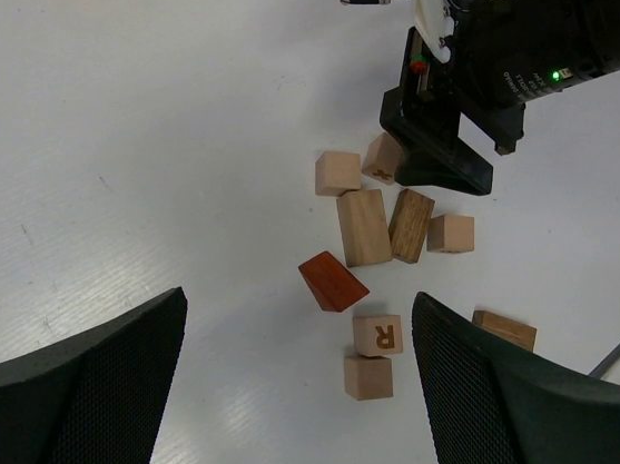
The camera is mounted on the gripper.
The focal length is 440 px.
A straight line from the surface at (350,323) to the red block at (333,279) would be 4.7 cm long.
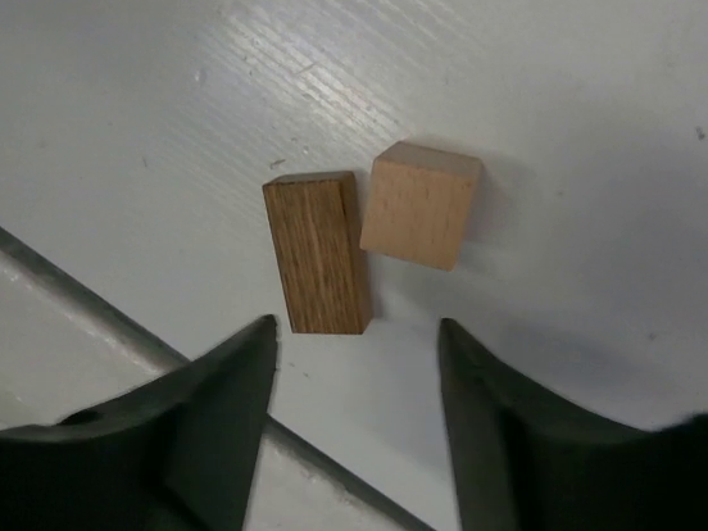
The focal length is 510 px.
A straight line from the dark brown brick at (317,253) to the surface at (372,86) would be 6.0 cm long.
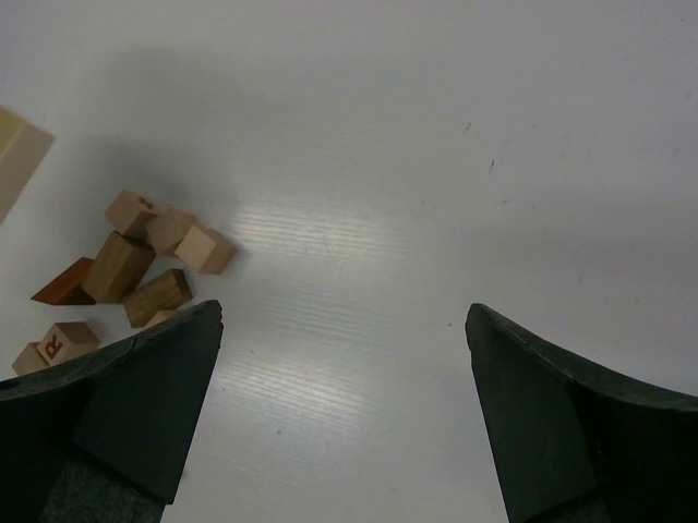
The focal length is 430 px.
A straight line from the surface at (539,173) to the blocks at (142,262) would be 34.1 cm long.
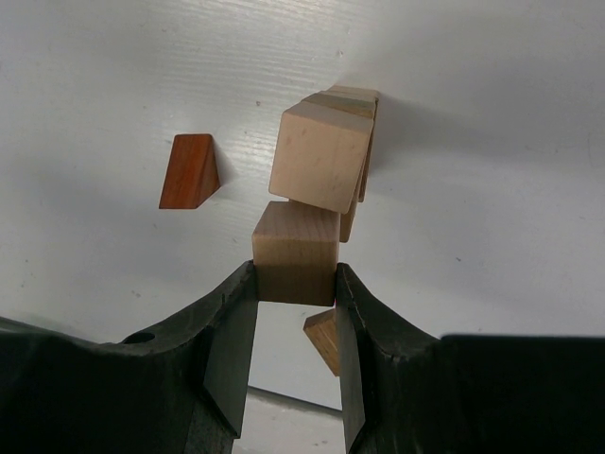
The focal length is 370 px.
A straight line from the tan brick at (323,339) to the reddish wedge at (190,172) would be 17.4 cm long.
